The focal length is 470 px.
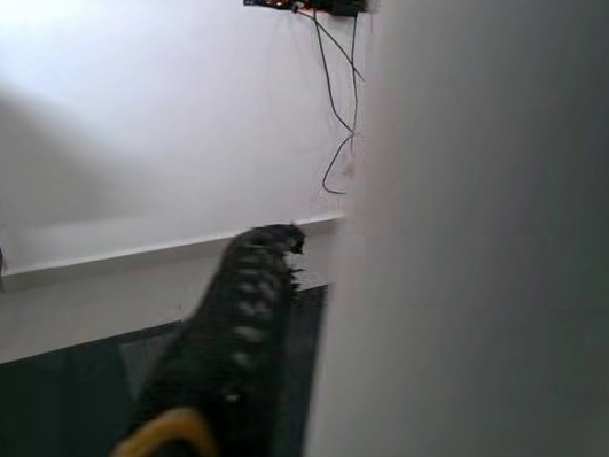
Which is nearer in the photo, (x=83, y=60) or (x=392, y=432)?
(x=392, y=432)

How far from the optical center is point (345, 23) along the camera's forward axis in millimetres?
1300

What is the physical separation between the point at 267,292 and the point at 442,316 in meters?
0.034

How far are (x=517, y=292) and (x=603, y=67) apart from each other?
3.1 centimetres

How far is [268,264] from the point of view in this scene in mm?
85

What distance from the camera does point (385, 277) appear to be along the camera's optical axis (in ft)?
0.207

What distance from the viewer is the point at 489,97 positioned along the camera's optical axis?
59 millimetres

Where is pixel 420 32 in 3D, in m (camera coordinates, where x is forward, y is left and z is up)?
(0.063, -0.016, 0.028)

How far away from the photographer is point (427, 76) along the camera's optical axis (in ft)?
0.207

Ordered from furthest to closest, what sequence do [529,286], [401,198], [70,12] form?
[70,12]
[401,198]
[529,286]

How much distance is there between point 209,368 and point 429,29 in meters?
0.060

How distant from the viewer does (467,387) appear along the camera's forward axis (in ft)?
0.166

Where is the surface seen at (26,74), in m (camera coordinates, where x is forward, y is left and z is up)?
(1.058, 0.623, 0.347)

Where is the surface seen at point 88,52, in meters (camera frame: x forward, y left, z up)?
(1.085, 0.500, 0.410)

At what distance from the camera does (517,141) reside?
0.191 ft

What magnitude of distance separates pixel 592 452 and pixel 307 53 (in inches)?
53.62

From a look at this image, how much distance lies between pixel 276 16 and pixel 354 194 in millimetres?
1274

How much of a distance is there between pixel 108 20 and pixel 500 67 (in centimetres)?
120.3

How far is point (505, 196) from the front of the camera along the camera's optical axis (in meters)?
0.060

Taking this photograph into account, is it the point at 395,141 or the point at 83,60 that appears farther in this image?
the point at 83,60

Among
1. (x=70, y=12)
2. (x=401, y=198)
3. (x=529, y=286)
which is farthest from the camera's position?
(x=70, y=12)

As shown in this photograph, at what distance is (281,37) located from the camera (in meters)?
1.248

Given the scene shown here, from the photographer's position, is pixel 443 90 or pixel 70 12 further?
pixel 70 12
